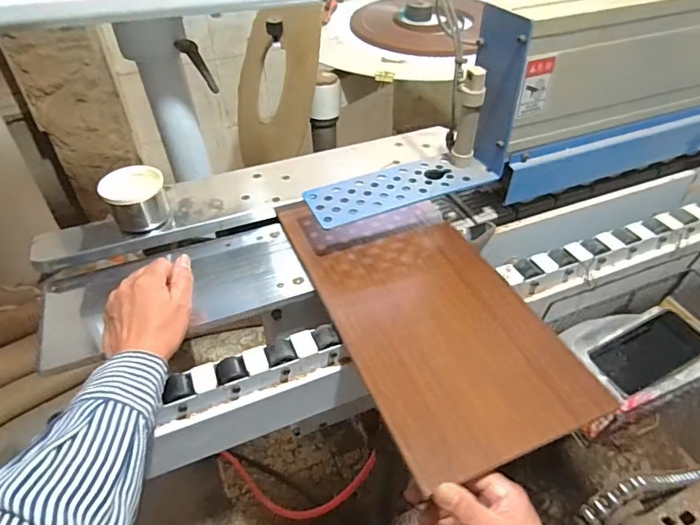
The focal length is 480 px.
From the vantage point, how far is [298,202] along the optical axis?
24.81 inches

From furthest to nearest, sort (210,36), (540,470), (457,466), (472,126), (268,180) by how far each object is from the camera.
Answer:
(210,36)
(540,470)
(268,180)
(472,126)
(457,466)

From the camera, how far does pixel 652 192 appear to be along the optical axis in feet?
2.384

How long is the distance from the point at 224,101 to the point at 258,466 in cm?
163.2

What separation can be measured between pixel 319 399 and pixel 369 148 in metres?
0.391

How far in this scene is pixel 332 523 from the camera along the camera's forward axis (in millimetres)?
1231

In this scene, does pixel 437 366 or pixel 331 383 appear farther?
pixel 331 383

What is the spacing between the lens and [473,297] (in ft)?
1.675

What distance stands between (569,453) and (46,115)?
6.674 ft

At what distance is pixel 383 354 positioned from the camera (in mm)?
460

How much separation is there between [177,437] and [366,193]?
1.084ft

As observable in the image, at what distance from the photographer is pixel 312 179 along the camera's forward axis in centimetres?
66.7

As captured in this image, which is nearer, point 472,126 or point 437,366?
point 437,366

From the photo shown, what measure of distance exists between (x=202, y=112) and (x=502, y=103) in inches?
77.82

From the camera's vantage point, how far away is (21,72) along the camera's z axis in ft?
5.372

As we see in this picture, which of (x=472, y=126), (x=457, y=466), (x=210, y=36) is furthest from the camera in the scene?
(x=210, y=36)

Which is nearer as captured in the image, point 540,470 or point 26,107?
point 540,470

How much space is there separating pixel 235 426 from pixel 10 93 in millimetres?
1789

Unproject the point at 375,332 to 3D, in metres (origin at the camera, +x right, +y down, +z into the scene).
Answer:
(0.025, 0.069, 0.480)

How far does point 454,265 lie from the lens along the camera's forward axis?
0.553 m

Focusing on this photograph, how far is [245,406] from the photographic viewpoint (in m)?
0.480

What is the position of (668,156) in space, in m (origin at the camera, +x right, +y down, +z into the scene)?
(0.459, -0.153, 0.697)

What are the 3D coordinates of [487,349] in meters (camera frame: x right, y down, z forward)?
(0.132, 0.083, 0.463)
